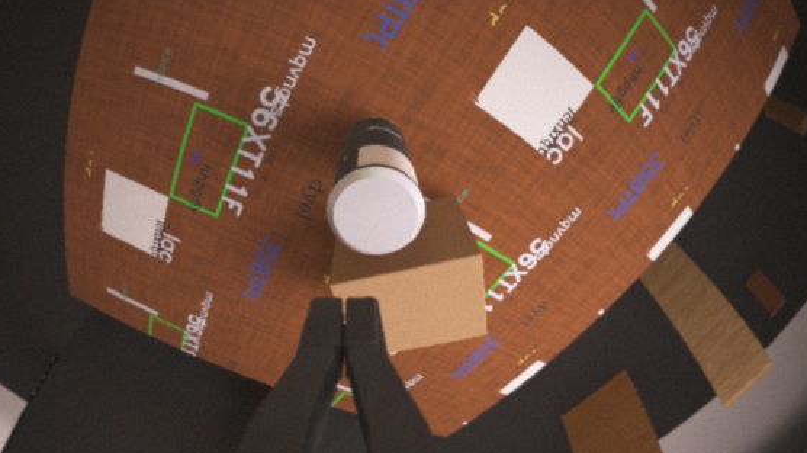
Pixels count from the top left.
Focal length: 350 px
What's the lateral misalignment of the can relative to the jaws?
1.2 centimetres to the right.
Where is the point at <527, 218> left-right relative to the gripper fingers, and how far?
17.4 centimetres to the right.
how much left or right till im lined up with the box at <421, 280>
4.9 centimetres to the right.
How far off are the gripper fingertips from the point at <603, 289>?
41.0 centimetres.
